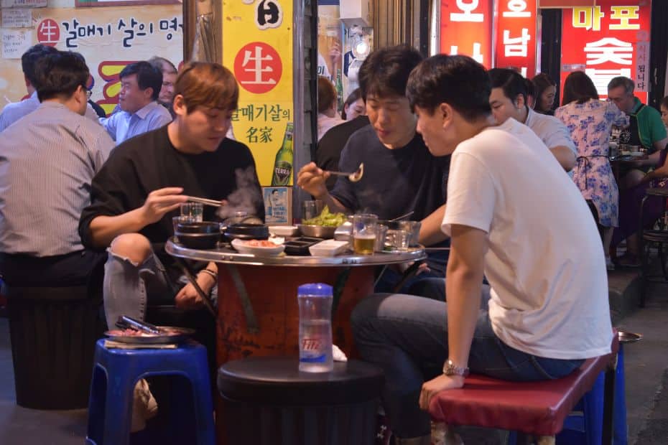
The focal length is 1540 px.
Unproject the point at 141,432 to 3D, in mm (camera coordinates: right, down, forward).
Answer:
(-891, 970, 7127)

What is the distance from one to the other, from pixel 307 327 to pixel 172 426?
178 centimetres

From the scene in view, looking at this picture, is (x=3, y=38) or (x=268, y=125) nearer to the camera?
(x=268, y=125)

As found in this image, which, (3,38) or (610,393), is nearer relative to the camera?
(610,393)

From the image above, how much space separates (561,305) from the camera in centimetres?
519

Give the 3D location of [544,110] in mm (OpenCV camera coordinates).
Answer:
(2361, -1251, 17285)

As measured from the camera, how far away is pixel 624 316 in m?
14.0

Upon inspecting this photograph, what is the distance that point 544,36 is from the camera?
93.2ft

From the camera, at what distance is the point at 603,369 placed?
243 inches

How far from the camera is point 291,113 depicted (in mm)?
9470

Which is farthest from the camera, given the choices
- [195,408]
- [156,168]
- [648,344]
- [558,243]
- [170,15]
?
[170,15]

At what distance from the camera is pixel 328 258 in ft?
18.5

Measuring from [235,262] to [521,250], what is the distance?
114 cm

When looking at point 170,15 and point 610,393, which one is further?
point 170,15

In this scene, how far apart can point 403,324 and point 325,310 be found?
30cm

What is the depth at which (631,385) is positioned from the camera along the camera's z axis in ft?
33.7

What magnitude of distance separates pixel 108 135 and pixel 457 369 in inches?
183

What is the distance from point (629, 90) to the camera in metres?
18.6

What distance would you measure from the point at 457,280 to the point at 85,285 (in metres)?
3.99

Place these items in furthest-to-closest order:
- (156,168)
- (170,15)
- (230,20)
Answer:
(170,15) > (230,20) > (156,168)

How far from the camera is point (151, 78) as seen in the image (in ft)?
43.7

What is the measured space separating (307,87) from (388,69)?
2.66 m

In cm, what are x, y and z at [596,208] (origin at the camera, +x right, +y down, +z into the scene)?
(267, -14, 1570)
